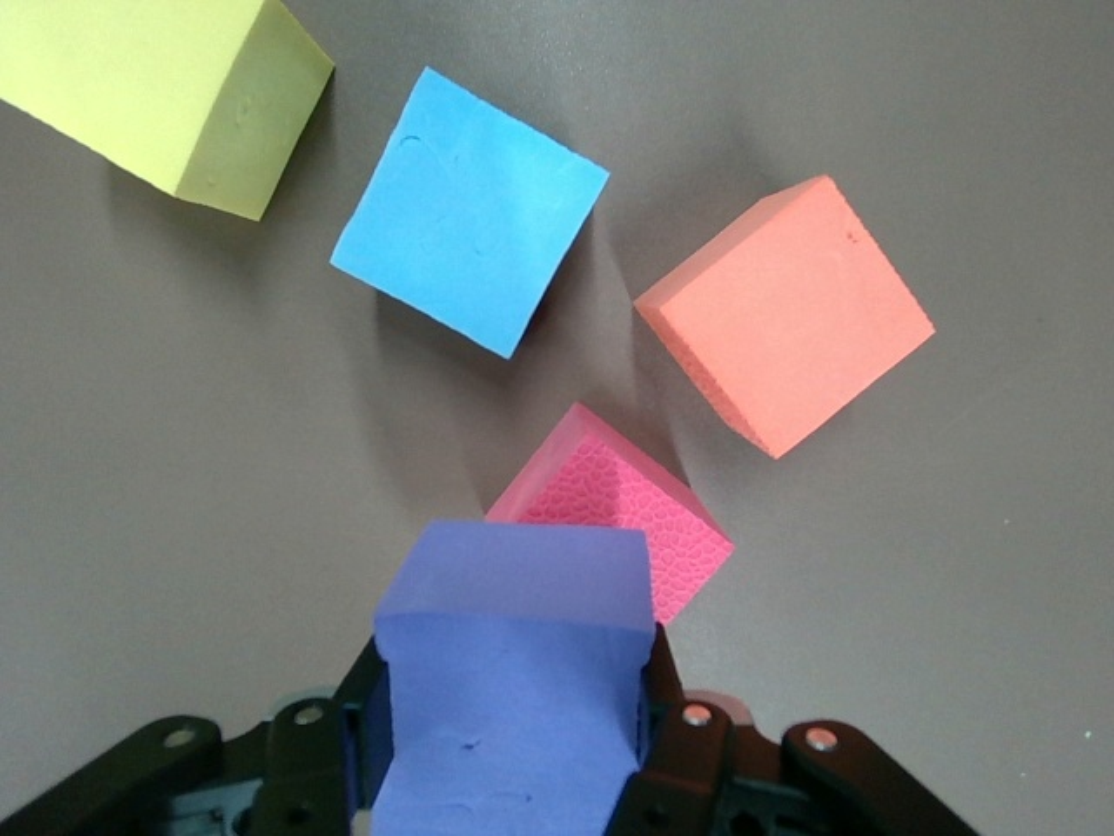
- The yellow block at <195, 94> — depth?
- The camera is 18.3 centimeters from the yellow block at <195, 94>.
- I'm wondering whether the light blue block at <474, 208> is less wide than 4 centimeters.
- No
- How far away does the light blue block at <474, 208> sit from the point where this was shot?
- Maybe 19.2 centimeters.
